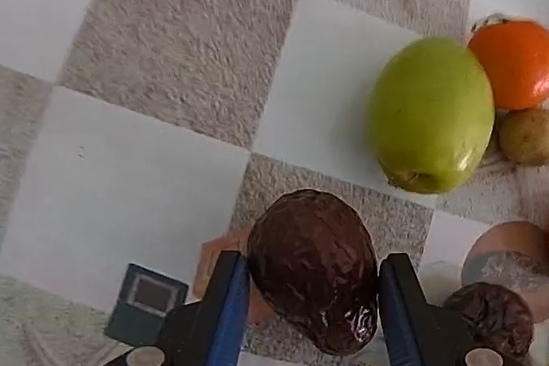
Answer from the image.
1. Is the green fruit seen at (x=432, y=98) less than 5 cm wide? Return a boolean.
True
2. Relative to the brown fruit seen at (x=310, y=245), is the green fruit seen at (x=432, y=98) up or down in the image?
up
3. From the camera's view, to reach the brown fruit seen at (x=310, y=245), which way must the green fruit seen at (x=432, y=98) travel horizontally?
left
